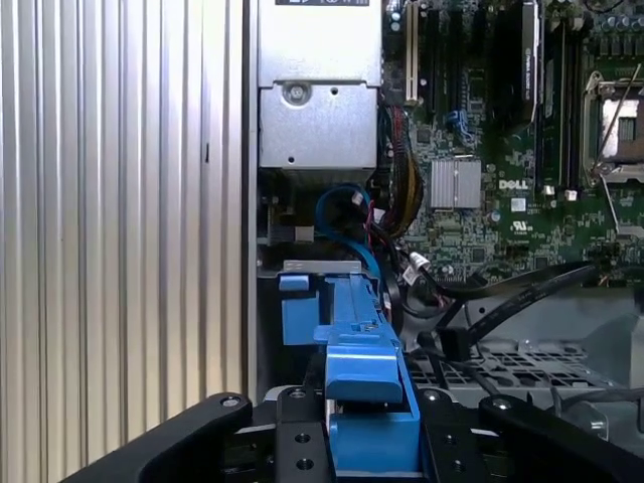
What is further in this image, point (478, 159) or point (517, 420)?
point (478, 159)

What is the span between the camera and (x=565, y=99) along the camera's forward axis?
0.339 meters

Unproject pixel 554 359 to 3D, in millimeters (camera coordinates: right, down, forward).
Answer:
(204, 100, 346)

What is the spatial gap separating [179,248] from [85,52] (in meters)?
0.207

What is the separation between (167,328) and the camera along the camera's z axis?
0.381 m

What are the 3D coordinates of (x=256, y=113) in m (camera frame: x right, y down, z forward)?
(-0.035, -0.069, 0.208)

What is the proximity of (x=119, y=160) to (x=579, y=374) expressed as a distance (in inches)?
17.33

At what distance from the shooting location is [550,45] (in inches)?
13.08

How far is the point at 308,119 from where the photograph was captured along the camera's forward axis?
21.1cm

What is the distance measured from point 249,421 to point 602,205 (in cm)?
37.7

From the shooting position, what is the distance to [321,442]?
87 mm

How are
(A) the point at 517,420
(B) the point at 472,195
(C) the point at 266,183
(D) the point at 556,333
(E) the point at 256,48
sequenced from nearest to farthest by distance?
(A) the point at 517,420 < (E) the point at 256,48 < (C) the point at 266,183 < (B) the point at 472,195 < (D) the point at 556,333

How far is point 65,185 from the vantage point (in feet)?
1.236

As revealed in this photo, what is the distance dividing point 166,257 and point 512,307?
1.006 ft

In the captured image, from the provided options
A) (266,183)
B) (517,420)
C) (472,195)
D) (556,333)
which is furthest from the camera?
(556,333)

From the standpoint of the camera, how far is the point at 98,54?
0.375 metres

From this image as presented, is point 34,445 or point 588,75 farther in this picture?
point 34,445

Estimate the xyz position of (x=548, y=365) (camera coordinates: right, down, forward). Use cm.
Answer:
(18.8, 10.0, 32.8)

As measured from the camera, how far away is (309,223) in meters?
0.286

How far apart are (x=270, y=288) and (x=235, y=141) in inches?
7.71

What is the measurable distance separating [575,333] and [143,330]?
0.412m

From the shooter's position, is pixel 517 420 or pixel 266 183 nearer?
pixel 517 420

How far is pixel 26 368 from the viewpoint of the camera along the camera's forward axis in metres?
0.382
